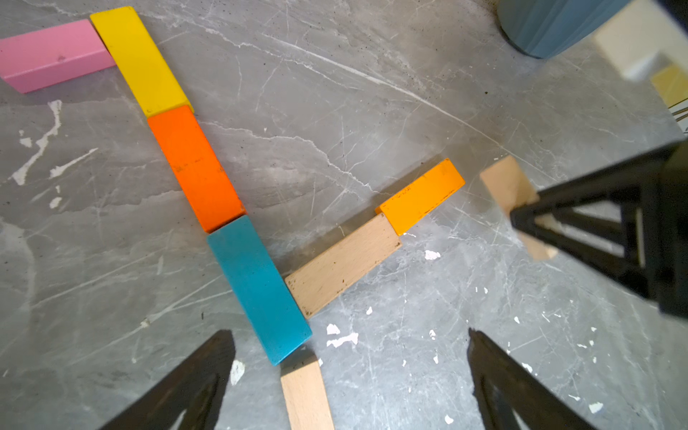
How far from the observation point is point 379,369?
0.176m

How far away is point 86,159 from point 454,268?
29.1 centimetres

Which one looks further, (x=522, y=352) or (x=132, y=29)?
(x=522, y=352)

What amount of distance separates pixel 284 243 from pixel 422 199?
120 millimetres

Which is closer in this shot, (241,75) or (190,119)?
(190,119)

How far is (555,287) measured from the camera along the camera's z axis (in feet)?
0.764

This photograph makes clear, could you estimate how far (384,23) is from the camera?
0.274 m

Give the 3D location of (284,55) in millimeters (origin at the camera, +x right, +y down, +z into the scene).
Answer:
(-59, -137, 229)

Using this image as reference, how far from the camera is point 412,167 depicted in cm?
23.0

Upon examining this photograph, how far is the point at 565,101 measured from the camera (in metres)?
0.307

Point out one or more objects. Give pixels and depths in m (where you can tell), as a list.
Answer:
- pink bar (52, 56)
- lighter orange bar (420, 195): 0.207 m
- yellow bar (140, 61): 0.179 m
- blue bar (259, 290): 0.160 m
- tan bar (342, 264): 0.177 m

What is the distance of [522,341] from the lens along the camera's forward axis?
0.209 meters

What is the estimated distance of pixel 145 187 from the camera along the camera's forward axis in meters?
0.171

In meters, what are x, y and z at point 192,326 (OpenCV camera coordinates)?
(-0.100, 0.072, 0.156)

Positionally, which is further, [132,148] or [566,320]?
[566,320]

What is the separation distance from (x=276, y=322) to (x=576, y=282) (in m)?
0.289

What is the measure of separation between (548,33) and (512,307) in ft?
0.996

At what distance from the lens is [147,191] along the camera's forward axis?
17.0 centimetres
